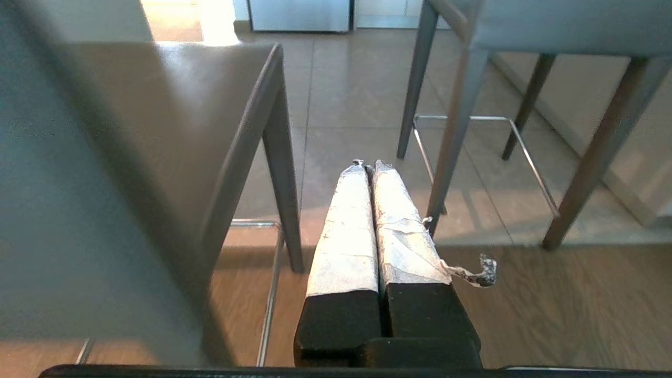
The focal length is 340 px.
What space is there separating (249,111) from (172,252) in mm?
189

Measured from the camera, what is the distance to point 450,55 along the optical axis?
6.336 feet

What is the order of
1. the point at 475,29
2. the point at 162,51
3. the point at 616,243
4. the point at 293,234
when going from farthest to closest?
1. the point at 616,243
2. the point at 293,234
3. the point at 475,29
4. the point at 162,51

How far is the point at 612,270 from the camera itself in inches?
34.36

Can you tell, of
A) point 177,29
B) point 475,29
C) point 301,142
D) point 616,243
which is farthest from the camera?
point 177,29

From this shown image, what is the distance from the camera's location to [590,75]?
1112 millimetres

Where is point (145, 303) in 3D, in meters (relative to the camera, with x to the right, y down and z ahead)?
(-0.100, 0.060, 0.176)

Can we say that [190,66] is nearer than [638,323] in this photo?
Yes

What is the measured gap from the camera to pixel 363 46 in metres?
2.02

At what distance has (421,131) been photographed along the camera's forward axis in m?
1.35

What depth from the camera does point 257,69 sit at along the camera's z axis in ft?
1.33

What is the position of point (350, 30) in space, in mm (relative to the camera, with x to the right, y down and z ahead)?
(96, -1027, 2206)

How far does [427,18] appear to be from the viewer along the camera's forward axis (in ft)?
2.98

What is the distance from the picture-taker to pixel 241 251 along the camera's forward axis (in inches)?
35.45

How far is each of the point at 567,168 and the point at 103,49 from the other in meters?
1.35

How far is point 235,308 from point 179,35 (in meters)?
1.94

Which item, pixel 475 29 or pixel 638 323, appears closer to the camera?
pixel 475 29

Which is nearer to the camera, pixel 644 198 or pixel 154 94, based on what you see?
pixel 154 94

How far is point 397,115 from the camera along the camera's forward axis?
1.44 metres

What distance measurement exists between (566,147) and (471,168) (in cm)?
42.3

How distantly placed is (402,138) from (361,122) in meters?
0.28

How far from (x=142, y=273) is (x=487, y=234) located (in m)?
0.96

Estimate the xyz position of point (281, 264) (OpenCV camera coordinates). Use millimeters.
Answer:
(-140, 197, 881)
